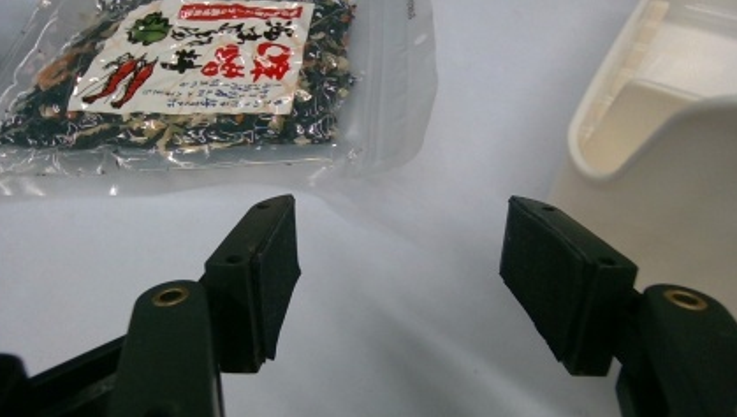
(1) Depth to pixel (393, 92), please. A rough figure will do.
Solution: 22 centimeters.
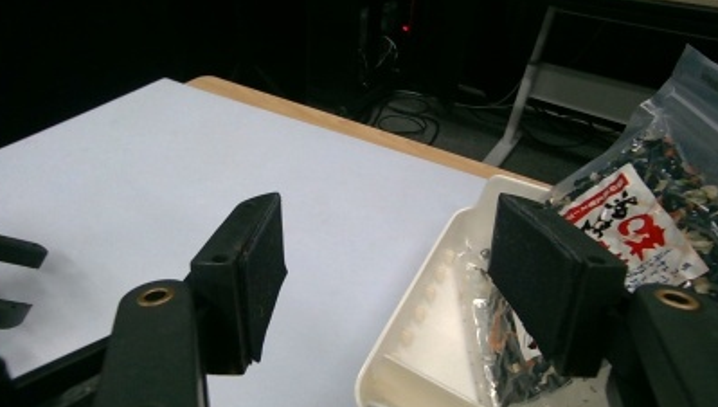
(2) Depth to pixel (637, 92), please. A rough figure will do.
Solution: 137 centimeters.
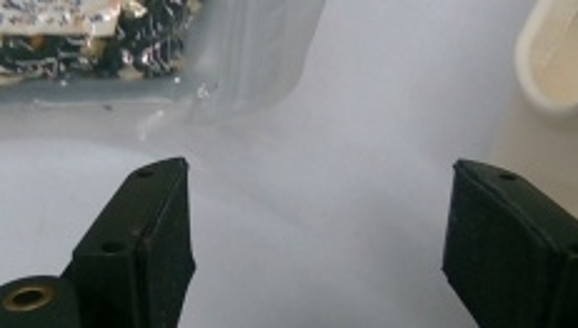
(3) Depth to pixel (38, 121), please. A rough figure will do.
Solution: 18 centimeters.
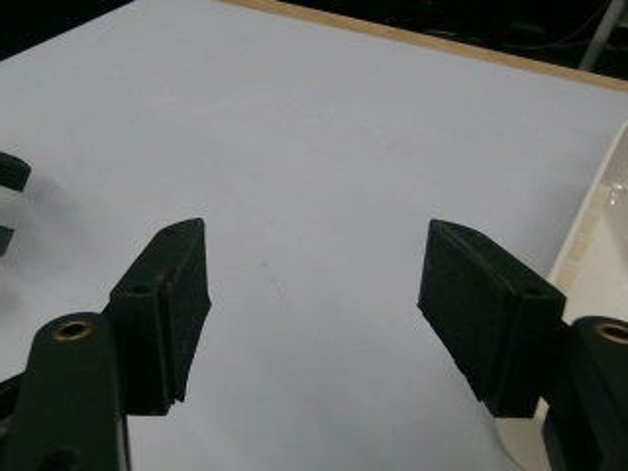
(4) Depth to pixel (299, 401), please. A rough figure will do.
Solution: 21 centimeters.
